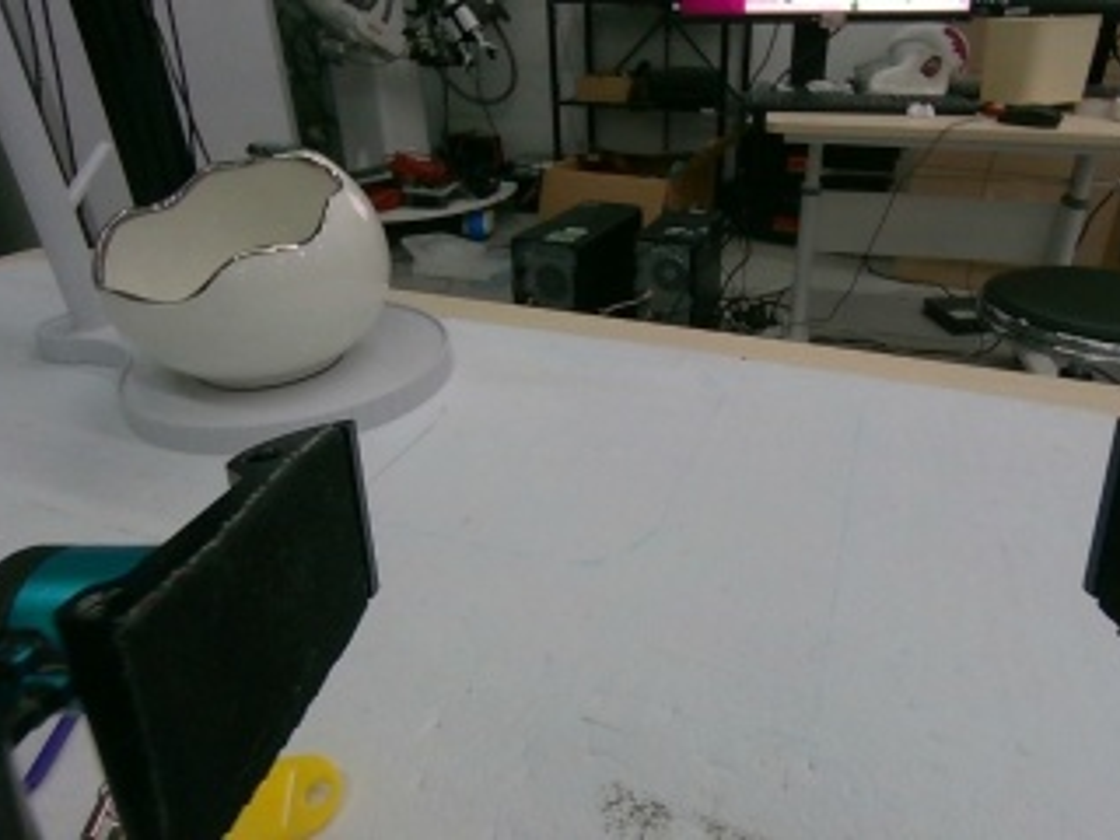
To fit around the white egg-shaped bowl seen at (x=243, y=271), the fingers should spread 12.5 cm.
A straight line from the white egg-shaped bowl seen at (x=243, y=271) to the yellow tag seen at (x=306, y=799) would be 22.5 cm long.
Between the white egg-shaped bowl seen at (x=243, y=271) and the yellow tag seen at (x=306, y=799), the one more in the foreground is the yellow tag.
